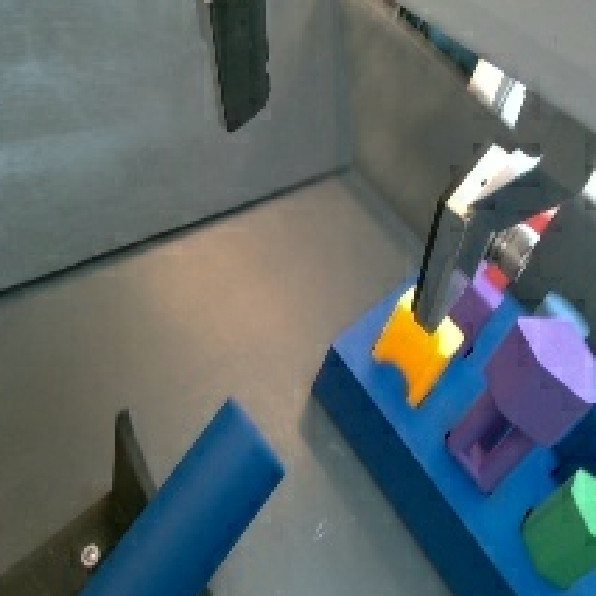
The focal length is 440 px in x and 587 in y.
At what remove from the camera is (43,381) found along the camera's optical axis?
1.026ft

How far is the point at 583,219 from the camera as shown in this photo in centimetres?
45.1

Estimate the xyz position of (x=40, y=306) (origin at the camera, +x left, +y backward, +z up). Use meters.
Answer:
(0.200, -0.342, -0.005)

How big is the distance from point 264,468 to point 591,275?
16.55 inches

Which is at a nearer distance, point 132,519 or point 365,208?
point 132,519

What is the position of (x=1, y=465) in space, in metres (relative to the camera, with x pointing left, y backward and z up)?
(0.185, -0.277, -0.078)

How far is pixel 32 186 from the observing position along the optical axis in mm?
344

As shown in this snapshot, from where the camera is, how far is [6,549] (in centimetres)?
25.6

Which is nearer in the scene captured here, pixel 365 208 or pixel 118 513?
pixel 118 513

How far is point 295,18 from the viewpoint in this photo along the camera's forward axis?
0.535m

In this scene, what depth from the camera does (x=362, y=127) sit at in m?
0.589

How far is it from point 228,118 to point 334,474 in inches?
9.95

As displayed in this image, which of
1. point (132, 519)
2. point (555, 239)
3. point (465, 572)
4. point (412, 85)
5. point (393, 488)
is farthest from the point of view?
point (412, 85)

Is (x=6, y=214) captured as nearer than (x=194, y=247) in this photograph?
Yes

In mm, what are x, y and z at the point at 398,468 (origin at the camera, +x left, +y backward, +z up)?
(-77, -336, -98)

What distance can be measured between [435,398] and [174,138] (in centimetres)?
30.2

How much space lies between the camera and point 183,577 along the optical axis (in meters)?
0.194

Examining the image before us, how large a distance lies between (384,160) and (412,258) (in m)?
0.109

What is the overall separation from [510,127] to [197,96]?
345mm

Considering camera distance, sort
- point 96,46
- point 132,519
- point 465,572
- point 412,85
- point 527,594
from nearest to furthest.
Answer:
1. point 132,519
2. point 527,594
3. point 465,572
4. point 96,46
5. point 412,85

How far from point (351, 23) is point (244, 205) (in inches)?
10.21

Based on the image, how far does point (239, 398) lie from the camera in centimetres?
35.8

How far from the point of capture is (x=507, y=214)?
0.299 feet
